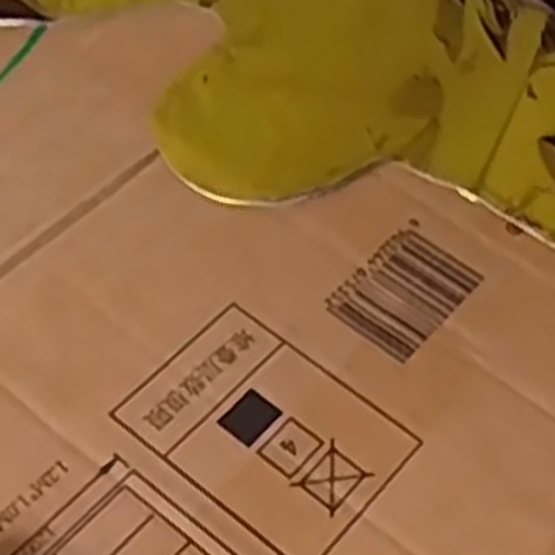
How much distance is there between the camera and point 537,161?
44.1cm

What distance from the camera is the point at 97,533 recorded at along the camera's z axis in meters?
0.34

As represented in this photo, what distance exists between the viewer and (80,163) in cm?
44.0

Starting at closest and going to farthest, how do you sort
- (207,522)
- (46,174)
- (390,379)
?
1. (207,522)
2. (390,379)
3. (46,174)

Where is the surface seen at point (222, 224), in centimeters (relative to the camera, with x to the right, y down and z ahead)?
(-2.2, -2.1, 42.0)

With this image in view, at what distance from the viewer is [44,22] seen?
19.66 inches

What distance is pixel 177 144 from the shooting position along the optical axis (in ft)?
1.45

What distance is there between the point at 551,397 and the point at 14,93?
0.879 feet

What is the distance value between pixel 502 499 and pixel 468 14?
9.93 inches

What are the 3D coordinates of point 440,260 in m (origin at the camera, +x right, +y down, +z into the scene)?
(0.065, -0.007, 0.415)

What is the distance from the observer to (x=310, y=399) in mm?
374

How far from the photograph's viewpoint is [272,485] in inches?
13.89

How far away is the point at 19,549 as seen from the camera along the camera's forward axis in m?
0.34

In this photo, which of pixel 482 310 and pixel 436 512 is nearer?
pixel 436 512

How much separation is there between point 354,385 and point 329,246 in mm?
65

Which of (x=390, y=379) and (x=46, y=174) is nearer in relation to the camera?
(x=390, y=379)

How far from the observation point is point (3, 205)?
42.6 centimetres

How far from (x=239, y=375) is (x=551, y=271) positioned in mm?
134

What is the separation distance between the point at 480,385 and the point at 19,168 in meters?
0.21

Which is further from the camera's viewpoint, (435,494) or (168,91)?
(168,91)

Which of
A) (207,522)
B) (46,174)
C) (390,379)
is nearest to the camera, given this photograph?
(207,522)

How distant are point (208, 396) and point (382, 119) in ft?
0.51

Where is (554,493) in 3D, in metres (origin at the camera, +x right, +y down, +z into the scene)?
(0.096, 0.075, 0.354)
